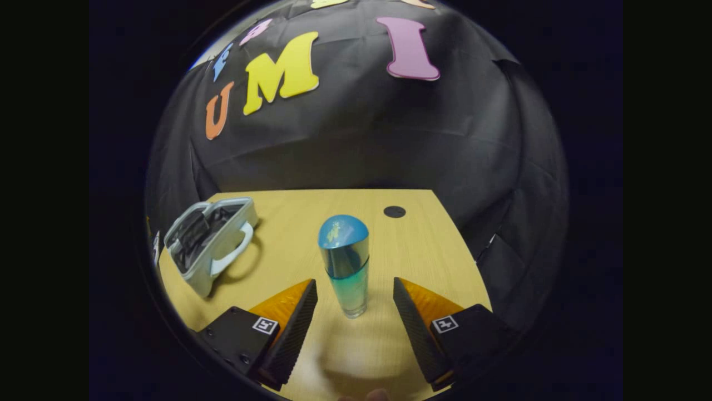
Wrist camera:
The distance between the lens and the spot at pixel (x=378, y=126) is 19.0 inches.
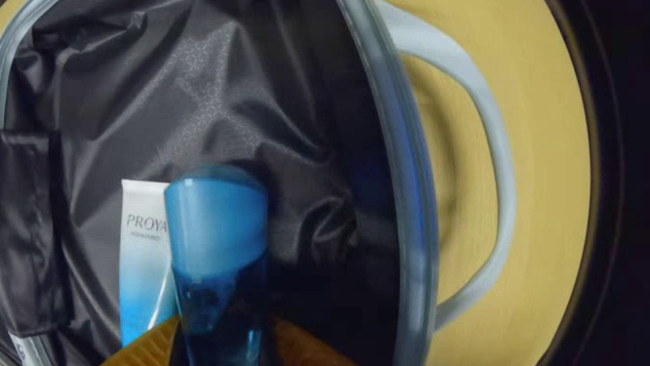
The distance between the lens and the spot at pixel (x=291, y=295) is 6.0 inches.
